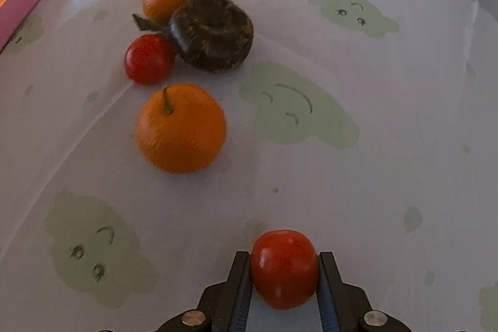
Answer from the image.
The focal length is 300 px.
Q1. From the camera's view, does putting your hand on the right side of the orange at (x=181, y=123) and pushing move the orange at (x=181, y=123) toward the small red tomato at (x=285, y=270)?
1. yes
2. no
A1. 2

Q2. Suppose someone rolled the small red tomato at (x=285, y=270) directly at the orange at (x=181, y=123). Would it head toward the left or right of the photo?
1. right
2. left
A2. 2

